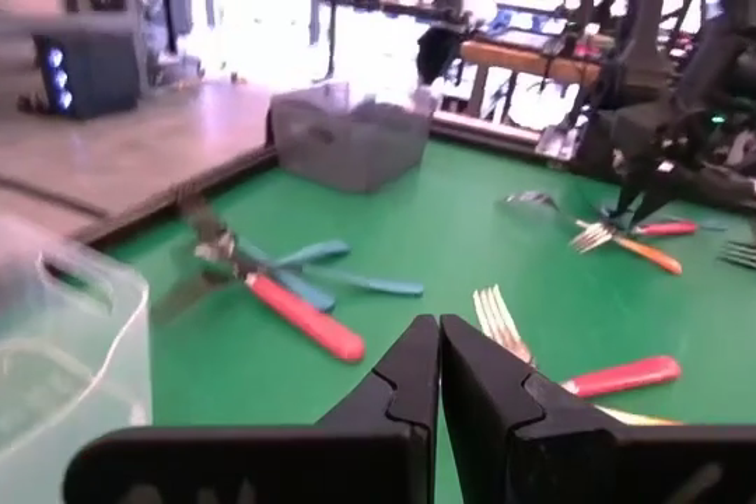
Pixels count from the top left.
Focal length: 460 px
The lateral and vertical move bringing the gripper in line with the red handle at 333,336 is 0.05 m to the left and 0.10 m down.
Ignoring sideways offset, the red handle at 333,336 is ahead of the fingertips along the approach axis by 0.17 m.
